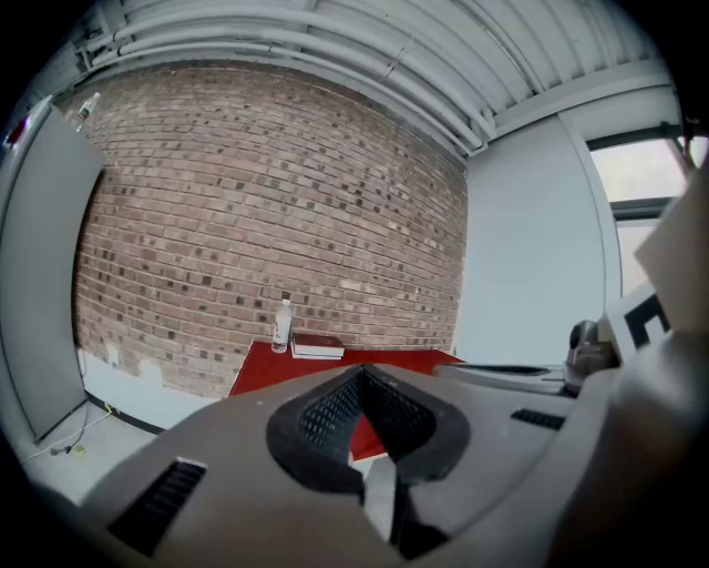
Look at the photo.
Seen from the camera, of the point at (374, 253) and the point at (453, 310) the further one is the point at (453, 310).
Of the point at (369, 213) and the point at (406, 341), the one farther from the camera is the point at (406, 341).
Going straight from the point at (453, 310) to the point at (386, 216) covers 92.1 centimetres.
